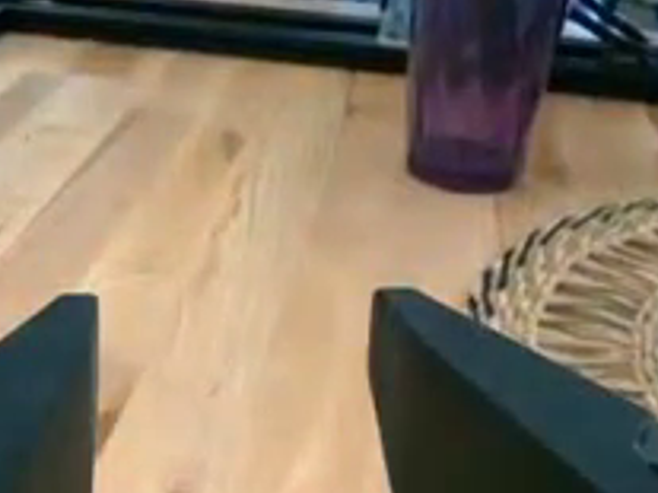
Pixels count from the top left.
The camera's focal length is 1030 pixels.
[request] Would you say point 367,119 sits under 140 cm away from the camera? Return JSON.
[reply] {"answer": true}
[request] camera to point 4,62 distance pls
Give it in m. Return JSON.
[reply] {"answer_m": 0.696}
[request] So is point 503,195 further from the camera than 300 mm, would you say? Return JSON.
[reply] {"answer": true}
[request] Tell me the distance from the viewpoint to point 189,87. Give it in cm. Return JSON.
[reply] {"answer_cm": 67.9}
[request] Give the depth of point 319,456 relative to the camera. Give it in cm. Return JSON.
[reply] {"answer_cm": 36.4}
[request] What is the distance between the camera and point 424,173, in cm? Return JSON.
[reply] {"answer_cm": 57.4}
